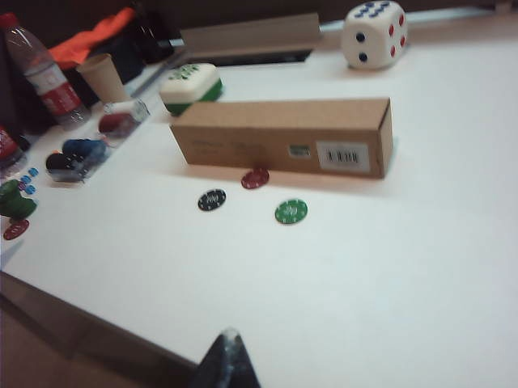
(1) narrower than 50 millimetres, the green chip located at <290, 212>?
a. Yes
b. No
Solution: a
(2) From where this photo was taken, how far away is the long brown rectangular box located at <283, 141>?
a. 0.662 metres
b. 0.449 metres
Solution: b
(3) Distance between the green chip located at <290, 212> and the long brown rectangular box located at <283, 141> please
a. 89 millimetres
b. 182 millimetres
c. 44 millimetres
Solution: a
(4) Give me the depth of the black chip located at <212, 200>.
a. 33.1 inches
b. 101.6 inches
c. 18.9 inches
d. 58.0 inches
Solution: c
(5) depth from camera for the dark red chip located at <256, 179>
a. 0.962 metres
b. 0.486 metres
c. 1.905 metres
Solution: b
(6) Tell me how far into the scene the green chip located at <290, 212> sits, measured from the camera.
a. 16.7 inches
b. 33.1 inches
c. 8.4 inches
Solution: a
